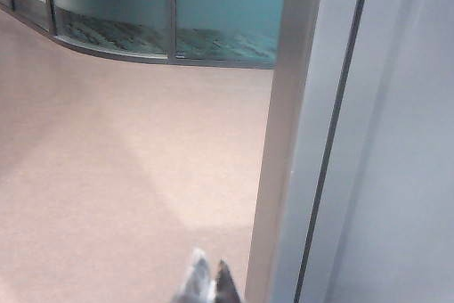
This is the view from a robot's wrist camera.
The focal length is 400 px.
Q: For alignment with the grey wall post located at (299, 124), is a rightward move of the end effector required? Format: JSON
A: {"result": true}
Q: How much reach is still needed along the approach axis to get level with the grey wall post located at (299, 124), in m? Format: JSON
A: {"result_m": 0.173}
